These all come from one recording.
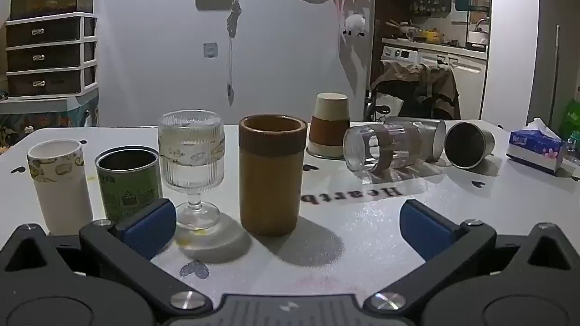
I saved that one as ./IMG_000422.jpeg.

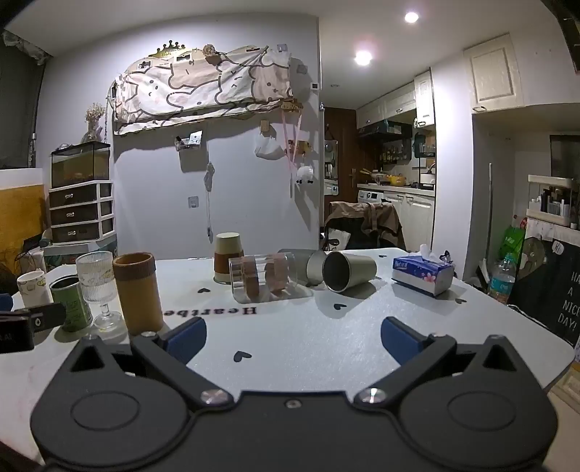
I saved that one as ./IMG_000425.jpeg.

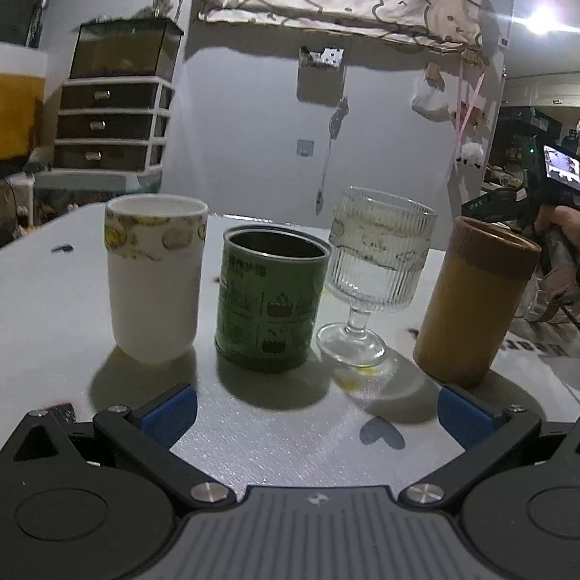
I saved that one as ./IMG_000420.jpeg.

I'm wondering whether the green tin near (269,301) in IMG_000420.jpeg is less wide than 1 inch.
no
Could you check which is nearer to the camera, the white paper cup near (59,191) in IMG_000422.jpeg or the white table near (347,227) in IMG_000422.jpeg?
the white paper cup
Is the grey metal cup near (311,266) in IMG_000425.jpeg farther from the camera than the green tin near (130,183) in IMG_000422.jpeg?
yes
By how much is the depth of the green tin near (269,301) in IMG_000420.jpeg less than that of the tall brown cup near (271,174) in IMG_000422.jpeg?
4.6 inches
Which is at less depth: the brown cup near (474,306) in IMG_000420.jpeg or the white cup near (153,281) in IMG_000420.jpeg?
the white cup
